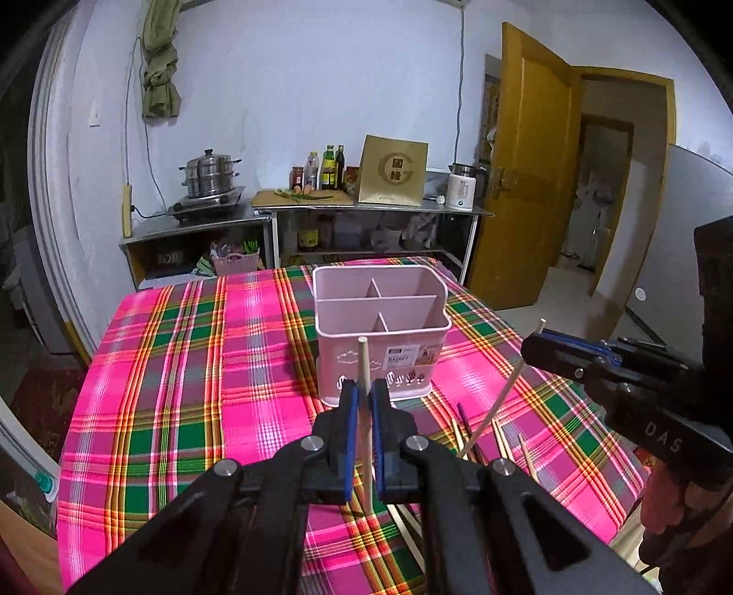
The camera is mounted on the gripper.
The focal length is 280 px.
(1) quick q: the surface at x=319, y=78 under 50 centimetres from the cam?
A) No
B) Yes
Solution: A
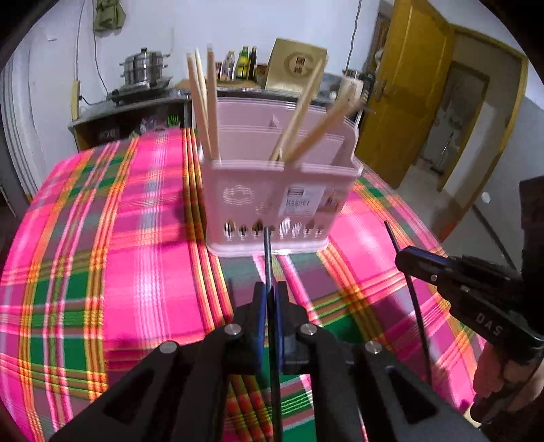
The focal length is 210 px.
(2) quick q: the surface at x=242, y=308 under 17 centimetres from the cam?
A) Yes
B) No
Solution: A
